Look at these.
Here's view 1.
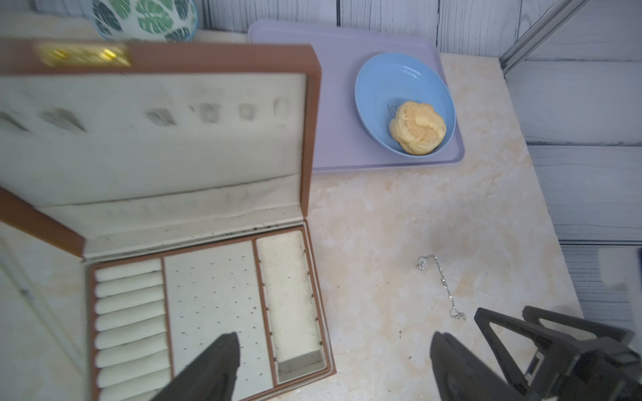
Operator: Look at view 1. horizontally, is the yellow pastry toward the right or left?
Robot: Right.
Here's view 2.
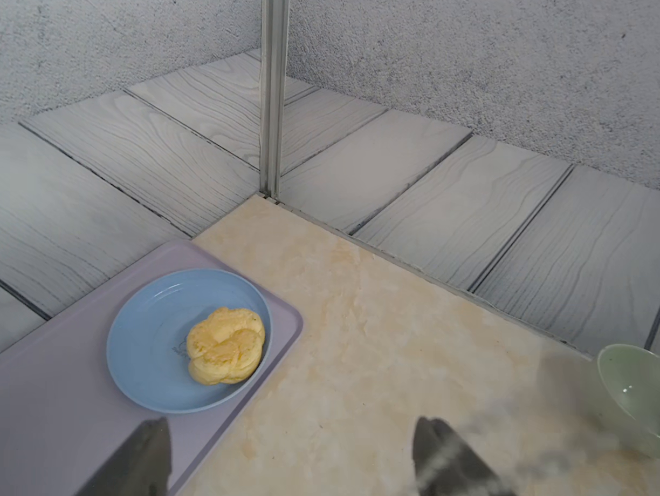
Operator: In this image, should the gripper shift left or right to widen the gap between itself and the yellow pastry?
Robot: Right.
